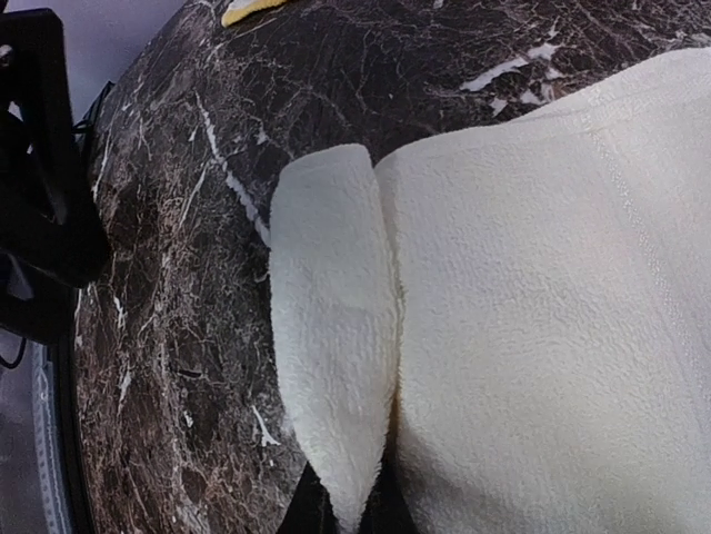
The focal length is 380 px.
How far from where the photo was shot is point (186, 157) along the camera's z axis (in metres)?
0.209

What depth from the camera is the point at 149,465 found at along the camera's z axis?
15.3cm

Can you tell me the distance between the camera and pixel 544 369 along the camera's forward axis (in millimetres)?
75

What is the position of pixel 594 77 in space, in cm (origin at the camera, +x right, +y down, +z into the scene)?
(8.0, -6.1, 9.4)

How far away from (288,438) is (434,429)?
0.187ft

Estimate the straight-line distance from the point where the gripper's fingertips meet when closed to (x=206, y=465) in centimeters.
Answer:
7.5

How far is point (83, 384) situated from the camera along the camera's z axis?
0.213 meters

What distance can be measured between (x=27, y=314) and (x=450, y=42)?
177mm

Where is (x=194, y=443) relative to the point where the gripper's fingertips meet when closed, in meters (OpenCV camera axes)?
(-0.063, 0.021, 0.046)

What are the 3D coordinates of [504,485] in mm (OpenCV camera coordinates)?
(36, 48, 70)

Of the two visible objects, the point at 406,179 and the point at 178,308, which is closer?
the point at 406,179

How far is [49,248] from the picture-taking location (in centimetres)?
7.1

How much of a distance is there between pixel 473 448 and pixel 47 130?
0.132m

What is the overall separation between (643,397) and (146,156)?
0.304 m

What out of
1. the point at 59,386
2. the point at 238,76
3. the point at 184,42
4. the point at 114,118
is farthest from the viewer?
the point at 114,118

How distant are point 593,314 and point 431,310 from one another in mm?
40

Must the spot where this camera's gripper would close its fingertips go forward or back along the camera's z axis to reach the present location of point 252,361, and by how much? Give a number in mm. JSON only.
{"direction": "forward", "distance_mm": 41}

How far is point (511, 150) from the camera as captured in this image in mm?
98

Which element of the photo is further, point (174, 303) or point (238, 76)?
point (238, 76)

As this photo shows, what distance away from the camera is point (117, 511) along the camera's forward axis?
0.161 metres

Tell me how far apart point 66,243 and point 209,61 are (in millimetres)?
224

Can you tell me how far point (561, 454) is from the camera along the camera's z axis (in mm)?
67

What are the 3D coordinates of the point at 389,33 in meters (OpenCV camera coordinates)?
(0.020, -0.104, 0.148)

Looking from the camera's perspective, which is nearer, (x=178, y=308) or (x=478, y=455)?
(x=478, y=455)

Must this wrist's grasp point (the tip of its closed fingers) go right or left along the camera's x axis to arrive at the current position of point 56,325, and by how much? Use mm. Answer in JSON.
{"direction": "left", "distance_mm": 91}

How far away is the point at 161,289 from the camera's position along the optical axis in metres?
0.182

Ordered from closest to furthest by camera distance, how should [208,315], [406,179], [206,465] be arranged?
1. [406,179]
2. [206,465]
3. [208,315]
